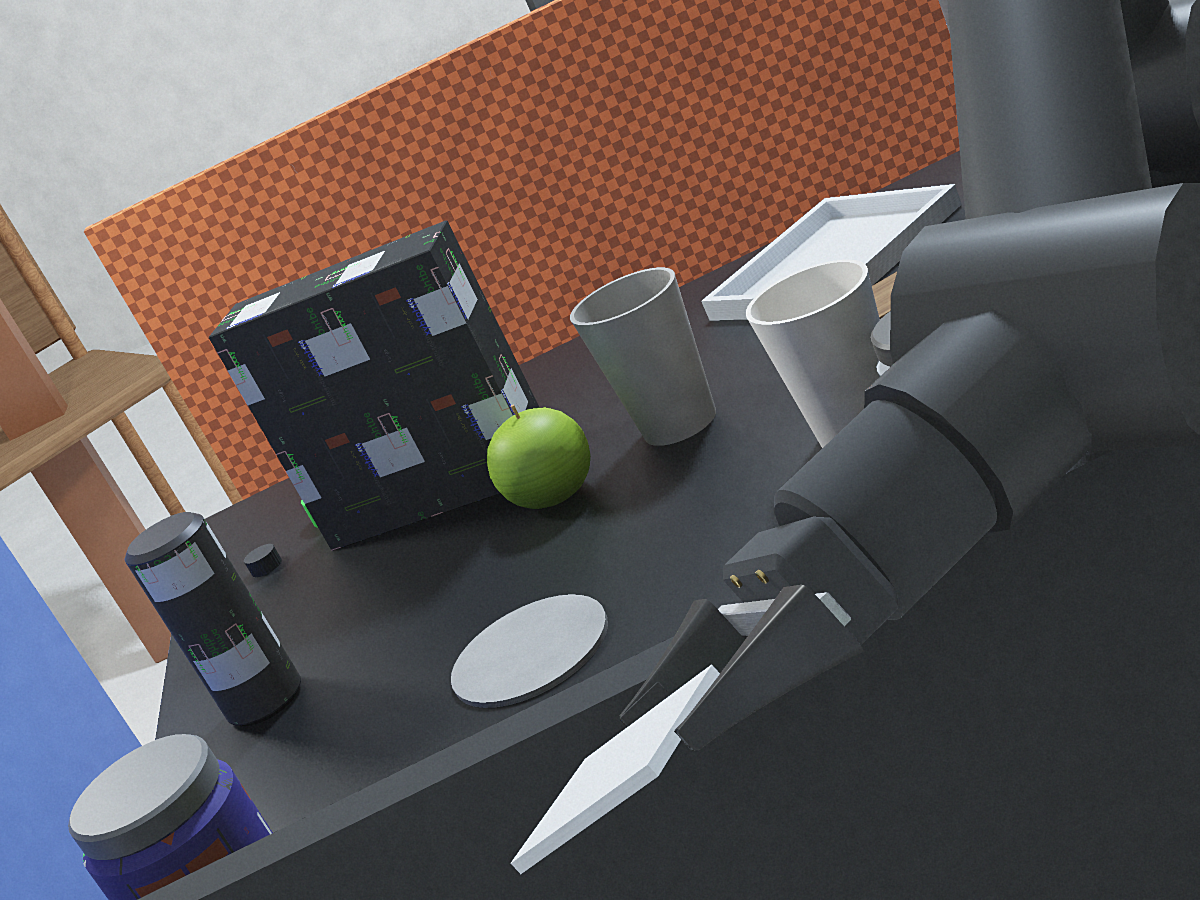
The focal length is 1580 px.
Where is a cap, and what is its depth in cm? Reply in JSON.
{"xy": [262, 560], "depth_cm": 119.5}
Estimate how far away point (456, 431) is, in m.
1.13
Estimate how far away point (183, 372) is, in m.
1.63
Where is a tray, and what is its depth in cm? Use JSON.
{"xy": [837, 237], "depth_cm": 130.6}
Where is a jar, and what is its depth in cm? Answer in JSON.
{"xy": [162, 817], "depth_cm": 69.7}
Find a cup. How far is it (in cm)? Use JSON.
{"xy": [821, 340], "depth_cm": 93.2}
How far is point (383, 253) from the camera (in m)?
1.11
